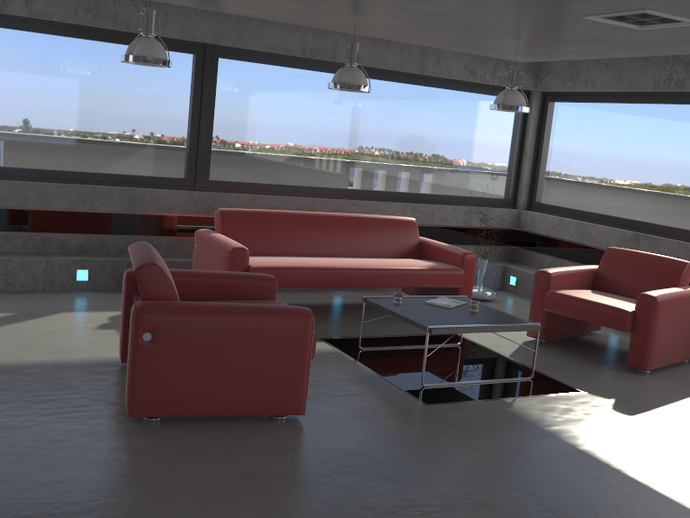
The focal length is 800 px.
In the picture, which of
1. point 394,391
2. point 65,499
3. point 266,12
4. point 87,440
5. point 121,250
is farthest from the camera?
point 121,250

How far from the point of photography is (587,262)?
30.0 ft

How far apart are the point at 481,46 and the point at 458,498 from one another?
4.84 metres

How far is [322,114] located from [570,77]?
3.02m

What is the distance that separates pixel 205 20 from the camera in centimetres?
786

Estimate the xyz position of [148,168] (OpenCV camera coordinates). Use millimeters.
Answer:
(-1986, -920, 8027)

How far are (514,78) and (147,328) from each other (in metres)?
4.86

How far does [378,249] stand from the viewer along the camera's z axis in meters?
8.24

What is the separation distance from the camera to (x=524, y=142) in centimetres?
1009

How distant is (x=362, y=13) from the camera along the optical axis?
20.4 ft

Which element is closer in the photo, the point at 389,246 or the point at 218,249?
the point at 218,249

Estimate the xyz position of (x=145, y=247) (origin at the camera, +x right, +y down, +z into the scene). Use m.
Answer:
(-1.23, -0.07, 4.91)

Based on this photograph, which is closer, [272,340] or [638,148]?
[272,340]

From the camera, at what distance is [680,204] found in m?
8.27

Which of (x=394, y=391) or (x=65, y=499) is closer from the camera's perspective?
(x=65, y=499)

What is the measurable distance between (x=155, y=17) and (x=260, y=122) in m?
2.50

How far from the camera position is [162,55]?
6073 mm

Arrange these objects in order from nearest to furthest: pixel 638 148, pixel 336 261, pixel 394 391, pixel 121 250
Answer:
pixel 394 391, pixel 336 261, pixel 121 250, pixel 638 148

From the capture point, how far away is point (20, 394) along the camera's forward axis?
4699 mm

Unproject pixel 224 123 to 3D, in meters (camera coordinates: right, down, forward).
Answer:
(-1.26, -1.41, 8.30)

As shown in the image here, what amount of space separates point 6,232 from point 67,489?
441 cm

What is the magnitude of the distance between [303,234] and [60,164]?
2.43 m

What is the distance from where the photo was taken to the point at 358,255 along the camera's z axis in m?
8.13
